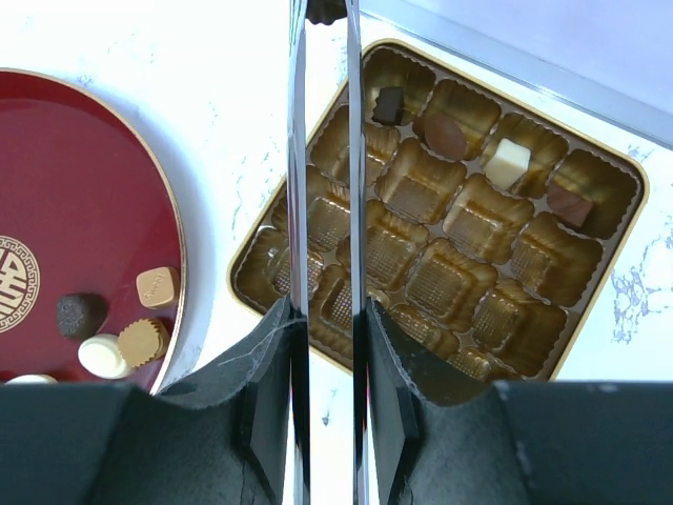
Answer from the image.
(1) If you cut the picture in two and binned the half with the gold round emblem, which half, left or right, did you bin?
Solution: left
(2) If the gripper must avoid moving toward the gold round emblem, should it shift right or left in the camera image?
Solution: right
